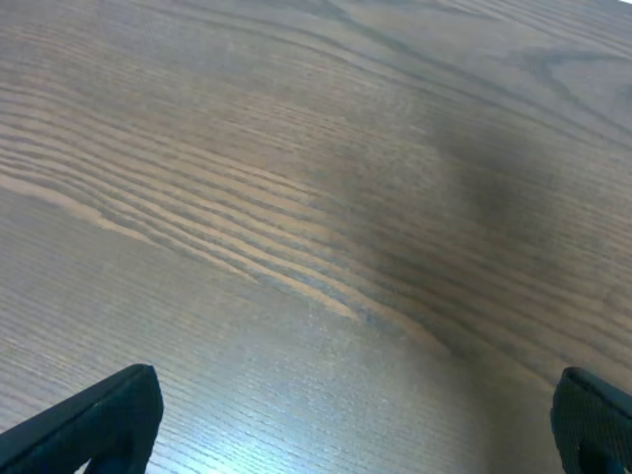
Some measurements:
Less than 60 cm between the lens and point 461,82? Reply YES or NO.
YES
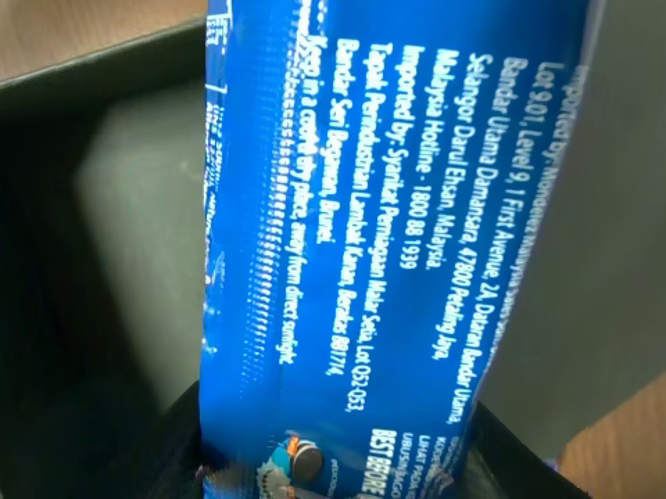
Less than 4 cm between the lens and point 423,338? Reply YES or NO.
NO
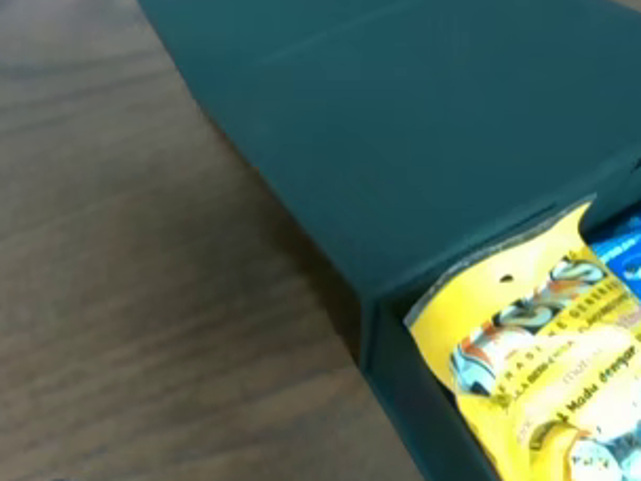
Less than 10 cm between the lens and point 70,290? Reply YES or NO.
NO
